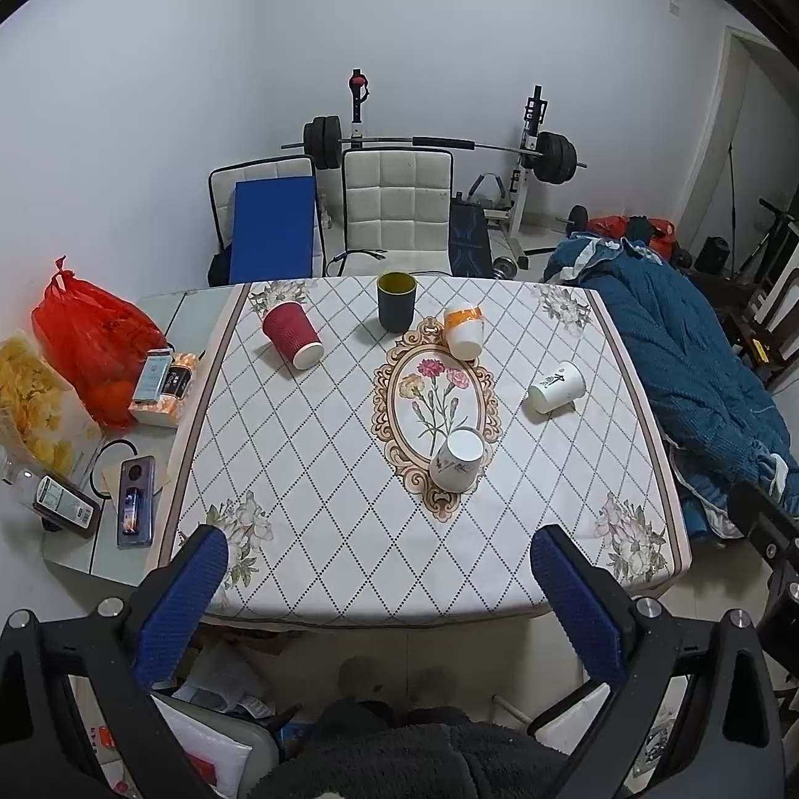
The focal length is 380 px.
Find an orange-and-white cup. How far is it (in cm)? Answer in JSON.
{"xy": [461, 317], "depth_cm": 64.8}
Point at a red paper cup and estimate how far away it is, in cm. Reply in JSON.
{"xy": [287, 326], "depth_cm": 64.0}
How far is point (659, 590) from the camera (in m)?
0.481
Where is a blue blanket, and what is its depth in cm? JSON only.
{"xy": [693, 378], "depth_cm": 104.2}
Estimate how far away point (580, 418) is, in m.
0.610
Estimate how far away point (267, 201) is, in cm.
113.3
